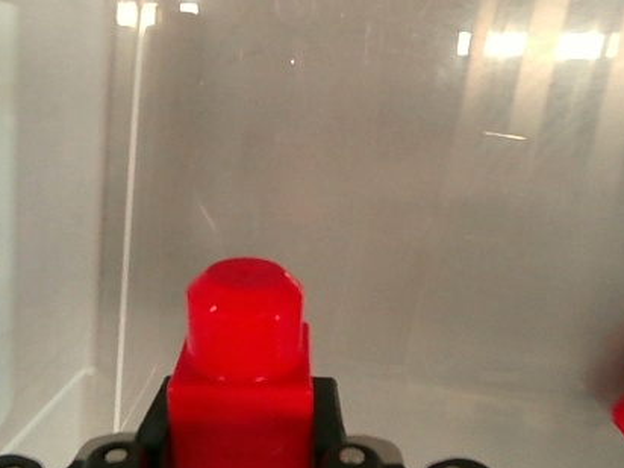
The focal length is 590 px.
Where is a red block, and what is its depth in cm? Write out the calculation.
Pixel: (243, 412)
Edges: (167, 393), (314, 393)
Apparent span = 314 - 167 = 147 px
Physical span: about 3.1 cm
Depth = focal length * physical span / apparent span = 590 * 3.1 / 147 = 12.4 cm
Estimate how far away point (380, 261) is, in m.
0.270
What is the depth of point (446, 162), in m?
0.258
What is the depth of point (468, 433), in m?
0.292
